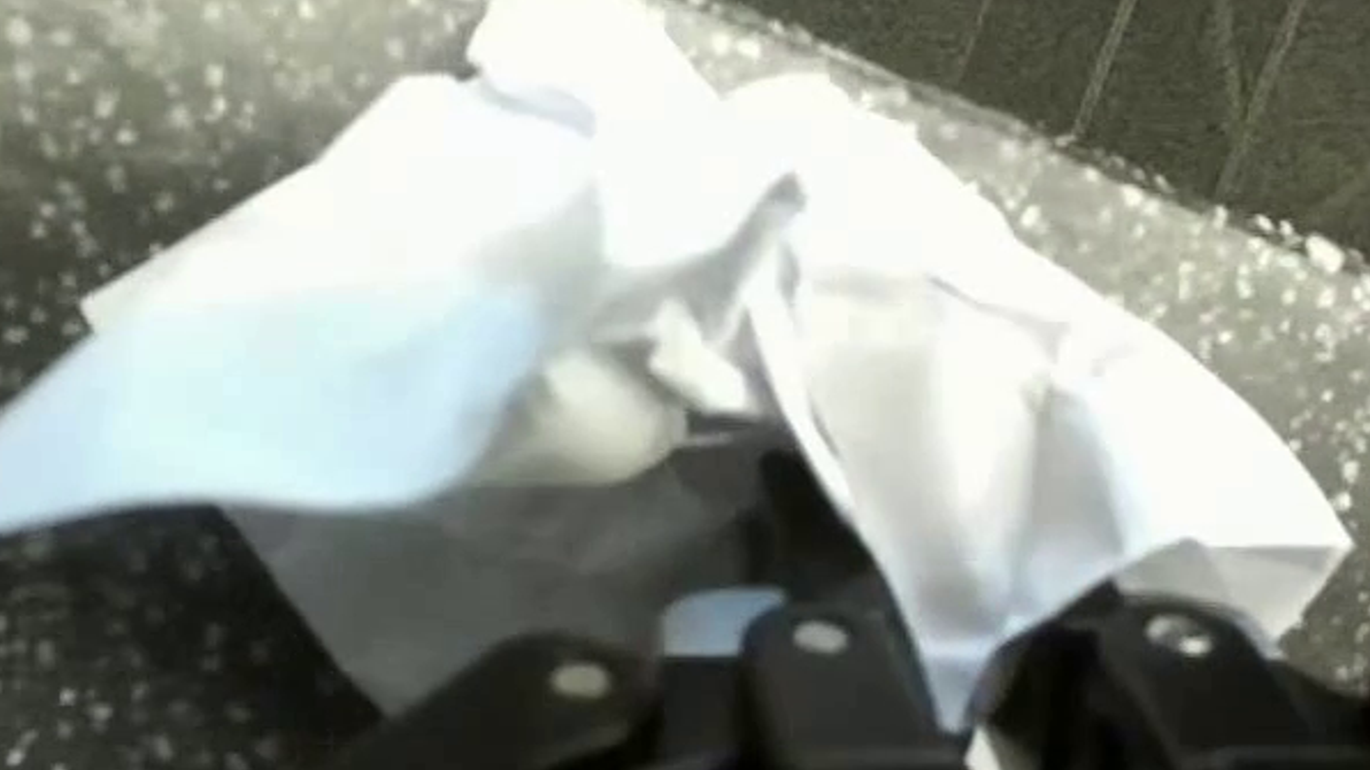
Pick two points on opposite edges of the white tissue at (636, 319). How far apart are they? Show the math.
Real size ≈ 9.8 cm
Edge pixels: (199, 234), (1280, 444)
Apparent size = √((1280 - 199)² + (444 - 234)²) = 1101 px
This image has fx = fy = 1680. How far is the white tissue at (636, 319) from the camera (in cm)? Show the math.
Distance from the camera = focal length · real size / apparent size = 1680 · 9.8 / 1101 = 15.0 cm
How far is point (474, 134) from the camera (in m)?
0.156
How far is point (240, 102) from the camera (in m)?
0.167
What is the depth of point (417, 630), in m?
0.168
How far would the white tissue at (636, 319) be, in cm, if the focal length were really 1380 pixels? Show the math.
Distance from the camera = focal length · real size / apparent size = 1380 · 9.8 / 1101 = 12.3 cm
